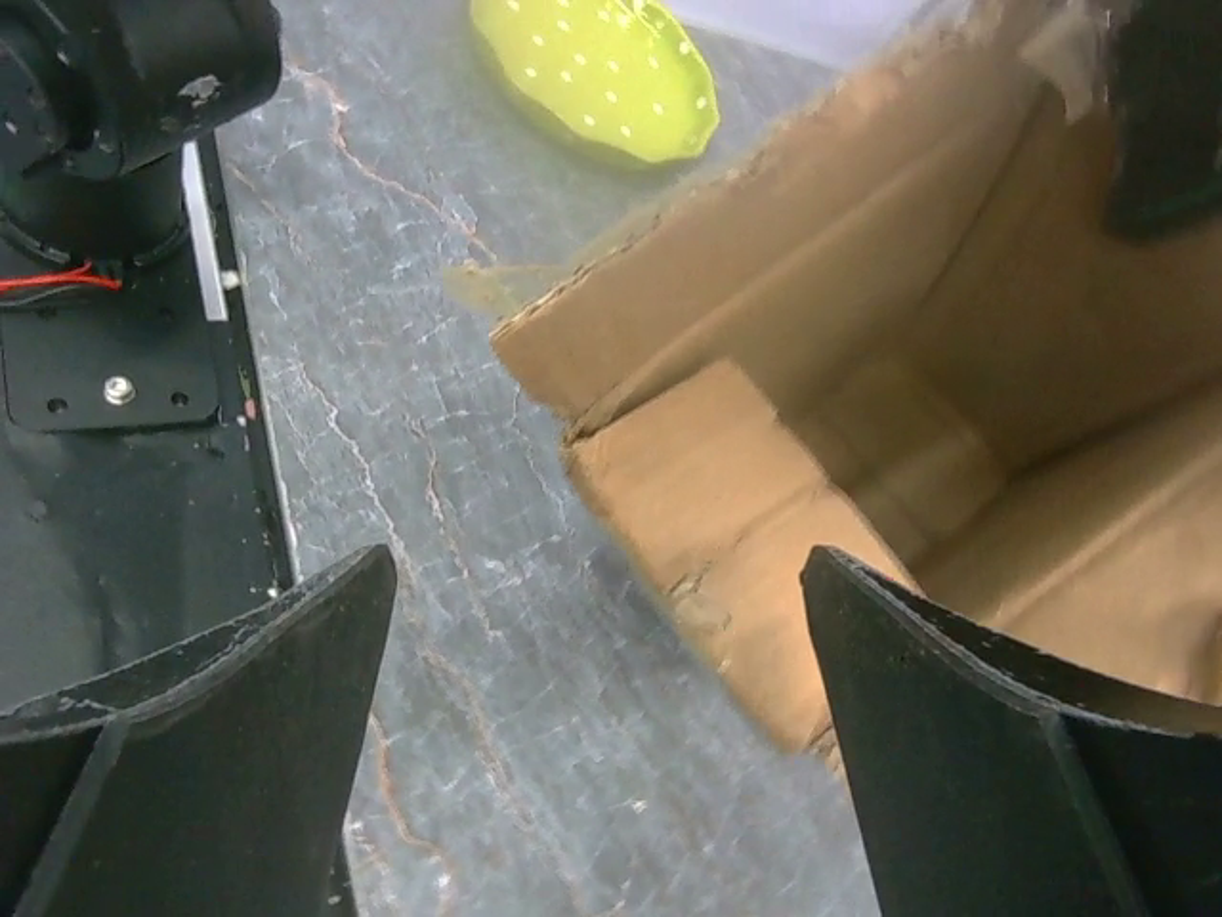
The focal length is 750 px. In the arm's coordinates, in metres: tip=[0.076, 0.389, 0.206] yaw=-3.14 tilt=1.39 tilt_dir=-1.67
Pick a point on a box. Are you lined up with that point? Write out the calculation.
Box: at (881, 297)
Where the gripper would land if lowered vertically: (376, 716)
Gap right in the picture: about 0.113 m
Gap up in the picture: about 0.119 m
Picture right, in the arm's axes = (cos(yaw), sin(yaw)) = (cos(-3.14), sin(-3.14)) = (-1.000, -0.002)
Picture up, in the arm's axes = (-sin(yaw), cos(yaw)) = (0.002, -1.000)
Move = gap right * picture right + gap up * picture up = 0.113 * (-1.000, -0.002) + 0.119 * (0.002, -1.000) = (-0.113, -0.119) m
Goal = tip + move = (0.076, 0.389) + (-0.113, -0.119) = (-0.037, 0.270) m
Distance to move = sqrt((-0.113)^2 + (-0.119)^2) = 0.164 m
Lined up (within 0.02 m)? 0.164 >= 0.02, so no
